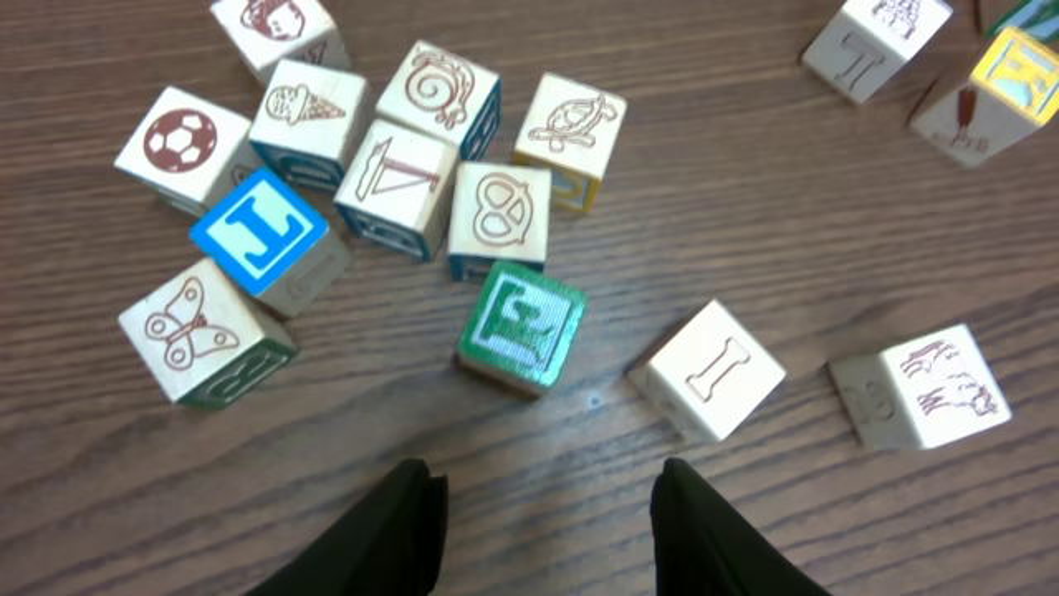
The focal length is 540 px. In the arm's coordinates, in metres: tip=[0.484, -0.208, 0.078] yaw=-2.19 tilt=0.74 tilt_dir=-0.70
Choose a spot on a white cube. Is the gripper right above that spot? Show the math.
White cube: at (189, 156)
Where the gripper would land: (509, 473)
Gap right in the picture ≈ -0.099 m
Gap up in the picture ≈ 0.091 m
Picture right, in the arm's axes = (cos(yaw), sin(yaw)) = (cos(-2.19), sin(-2.19)) = (-0.580, -0.814)
Picture up, in the arm's axes = (-sin(yaw), cos(yaw)) = (0.814, -0.580)
Move = gap right × picture right + gap up × picture up = -0.099 × (-0.580, -0.814) + 0.091 × (0.814, -0.580) = (0.131, 0.028) m
Target = tip + move = (0.484, -0.208) + (0.131, 0.028) = (0.615, -0.180) m
Distance to move = √(0.131² + 0.028²) = 0.134 m
Lined up (within 0.02 m)? 0.134 ≥ 0.02, so no
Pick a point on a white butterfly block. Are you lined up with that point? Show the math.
White butterfly block: at (210, 345)
Where the gripper would land: (509, 473)
Gap right in the picture ≈ -0.085 m
Gap up in the picture ≈ 0.034 m
Picture right, in the arm's axes = (cos(yaw), sin(yaw)) = (cos(-2.19), sin(-2.19)) = (-0.580, -0.814)
Picture up, in the arm's axes = (-sin(yaw), cos(yaw)) = (0.814, -0.580)
Move = gap right × picture right + gap up × picture up = -0.085 × (-0.580, -0.814) + 0.034 × (0.814, -0.580) = (0.077, 0.049) m
Target = tip + move = (0.484, -0.208) + (0.077, 0.049) = (0.561, -0.159) m
Distance to move = √(0.077² + 0.049²) = 0.091 m
Lined up (within 0.02 m)? 0.091 ≥ 0.02, so no
